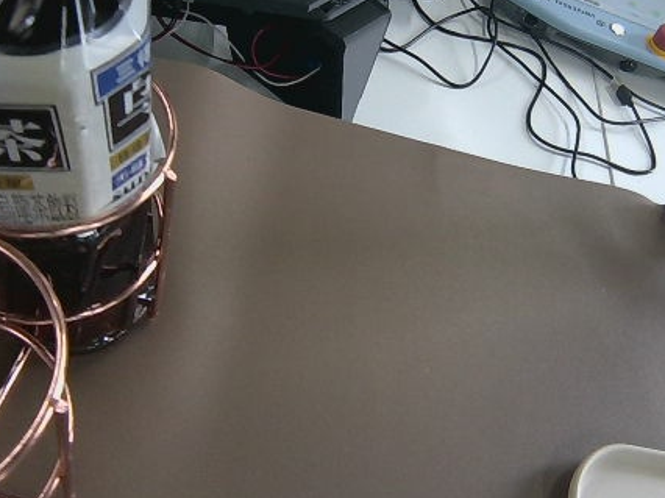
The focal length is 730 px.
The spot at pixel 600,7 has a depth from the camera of 0.718 meters.
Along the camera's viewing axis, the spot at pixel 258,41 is 0.517 meters out.
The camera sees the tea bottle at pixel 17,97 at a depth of 0.181 meters.
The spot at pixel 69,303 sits 0.276 meters from the camera.
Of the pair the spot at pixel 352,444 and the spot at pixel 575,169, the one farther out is the spot at pixel 575,169.
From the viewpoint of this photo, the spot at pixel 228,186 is 0.392 meters away.
